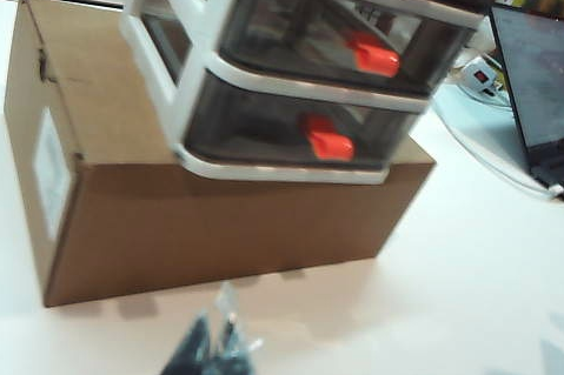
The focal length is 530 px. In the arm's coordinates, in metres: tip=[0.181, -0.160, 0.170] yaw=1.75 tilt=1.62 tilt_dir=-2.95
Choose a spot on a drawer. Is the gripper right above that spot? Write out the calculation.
Drawer: pixel (238, 125)
Where the gripper would land: below the image
Gap right in the image ≈ 0.007 m
Gap up in the image ≈ 0.159 m
Image right, in the arm's axes = (cos(yaw), sin(yaw)) = (cos(1.75), sin(1.75)) = (-0.178, 0.984)
Image up, in the arm's axes = (-sin(yaw), cos(yaw)) = (-0.984, -0.178)
Move = gap right × image right + gap up × image up = 0.007 × (-0.178, 0.984) + 0.159 × (-0.984, -0.178) = (-0.158, -0.021) m
New position = tip + move = (0.181, -0.160) + (-0.158, -0.021) = (0.023, -0.181) m
Length of the move = √((-0.158)² + (-0.021)²) = 0.159 m
Lined up (within 0.02 m)? 0.159 ≥ 0.02, so no
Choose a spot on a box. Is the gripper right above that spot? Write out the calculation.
Box: pixel (123, 223)
Where the gripper would land: below the image
Gap right in the image ≈ -0.031 m
Gap up in the image ≈ 0.138 m
Image right, in the arm's axes = (cos(yaw), sin(yaw)) = (cos(1.75), sin(1.75)) = (-0.178, 0.984)
Image up, in the arm's axes = (-sin(yaw), cos(yaw)) = (-0.984, -0.178)
Move = gap right × image right + gap up × image up = -0.031 × (-0.178, 0.984) + 0.138 × (-0.984, -0.178) = (-0.130, -0.055) m
New position = tip + move = (0.181, -0.160) + (-0.130, -0.055) = (0.051, -0.215) m
Length of the move = √((-0.130)² + (-0.055)²) = 0.141 m
Lined up (within 0.02 m)? 0.141 ≥ 0.02, so no
